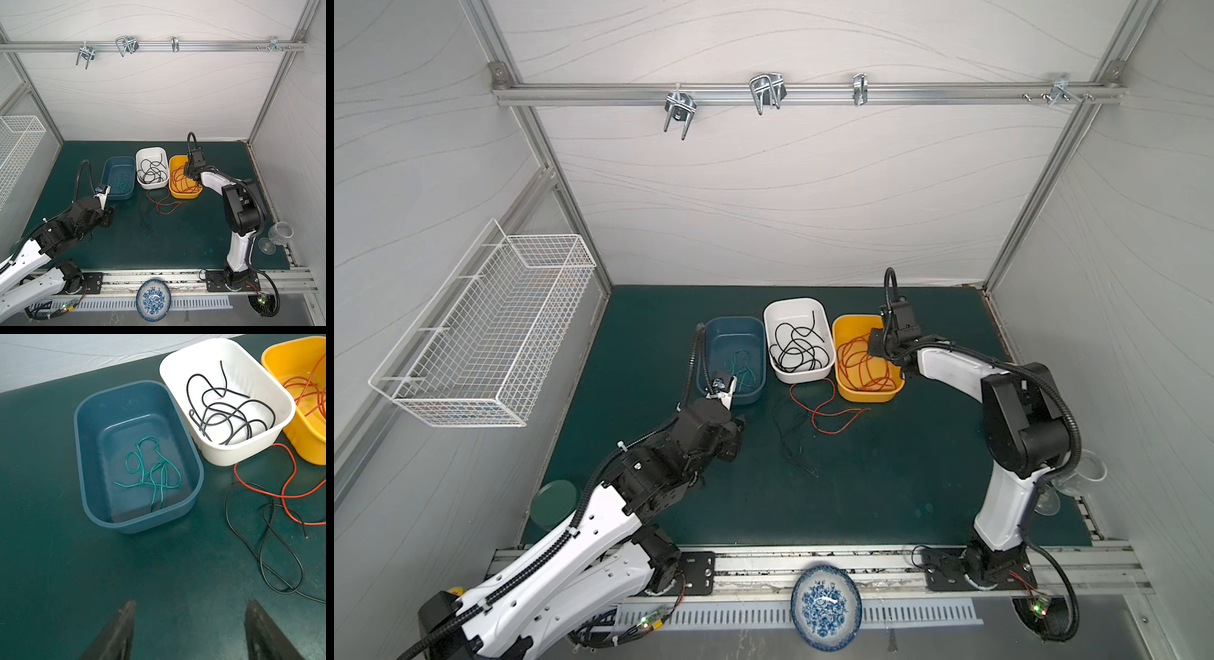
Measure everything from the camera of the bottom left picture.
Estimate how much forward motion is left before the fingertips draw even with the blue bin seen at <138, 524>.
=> 14.8 cm
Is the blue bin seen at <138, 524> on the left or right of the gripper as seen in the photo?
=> Left
